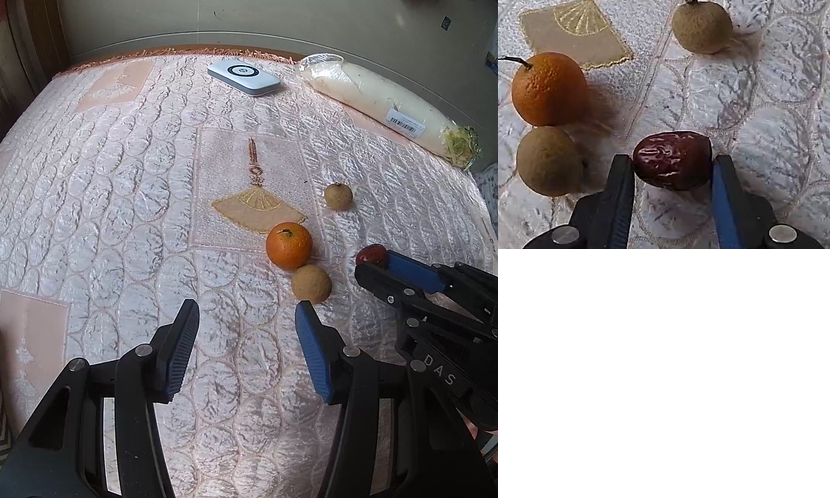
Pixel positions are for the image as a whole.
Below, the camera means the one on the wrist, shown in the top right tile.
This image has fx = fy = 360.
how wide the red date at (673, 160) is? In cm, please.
roughly 2.7 cm

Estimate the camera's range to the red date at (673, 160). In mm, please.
roughly 115 mm

